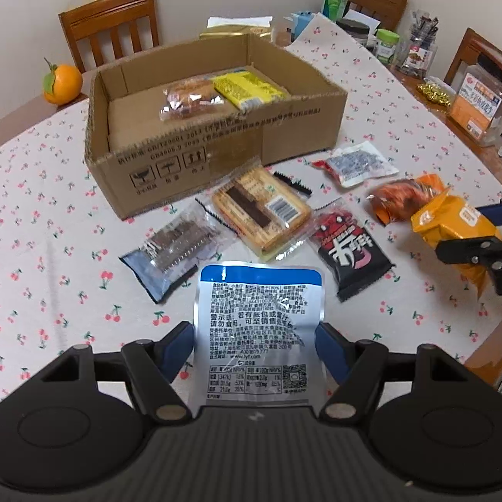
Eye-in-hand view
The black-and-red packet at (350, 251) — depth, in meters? Roughly 0.225 m.
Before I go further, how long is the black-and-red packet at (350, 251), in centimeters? Looks like 7.0 cm.
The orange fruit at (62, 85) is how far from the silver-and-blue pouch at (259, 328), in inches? 20.7 in
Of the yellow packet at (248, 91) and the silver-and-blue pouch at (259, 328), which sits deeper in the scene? The yellow packet lies farther out.
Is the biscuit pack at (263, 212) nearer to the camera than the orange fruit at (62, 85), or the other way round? The biscuit pack.
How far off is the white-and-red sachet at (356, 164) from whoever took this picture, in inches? Approximately 10.9 in.
